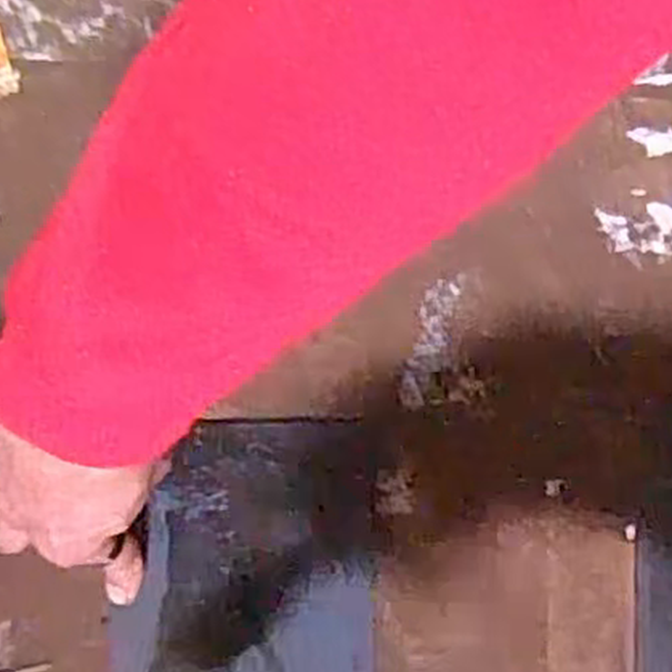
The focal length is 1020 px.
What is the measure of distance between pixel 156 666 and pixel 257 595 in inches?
2.11

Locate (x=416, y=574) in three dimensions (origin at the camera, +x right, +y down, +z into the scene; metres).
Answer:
(0.037, 0.110, 0.471)

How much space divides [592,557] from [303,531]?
13.3 centimetres

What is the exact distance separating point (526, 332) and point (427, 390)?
0.055 meters

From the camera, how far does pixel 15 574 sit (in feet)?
1.550

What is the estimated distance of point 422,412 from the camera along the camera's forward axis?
483mm

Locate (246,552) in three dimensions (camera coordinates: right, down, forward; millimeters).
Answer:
(-41, 100, 470)

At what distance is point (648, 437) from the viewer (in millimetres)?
478

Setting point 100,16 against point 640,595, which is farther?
point 100,16

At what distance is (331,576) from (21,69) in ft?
0.963

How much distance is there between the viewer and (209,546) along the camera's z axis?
468 mm

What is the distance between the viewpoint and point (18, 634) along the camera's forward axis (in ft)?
1.537

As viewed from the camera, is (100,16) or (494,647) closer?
(494,647)

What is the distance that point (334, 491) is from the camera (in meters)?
0.476

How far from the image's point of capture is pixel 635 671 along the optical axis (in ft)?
1.499

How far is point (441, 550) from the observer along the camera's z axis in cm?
47.3

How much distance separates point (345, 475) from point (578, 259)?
0.501 ft

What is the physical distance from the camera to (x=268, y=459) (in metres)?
0.474

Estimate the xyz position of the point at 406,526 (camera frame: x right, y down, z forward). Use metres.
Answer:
(0.033, 0.089, 0.475)

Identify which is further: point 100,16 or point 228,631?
point 100,16

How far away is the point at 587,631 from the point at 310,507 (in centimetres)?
13.7
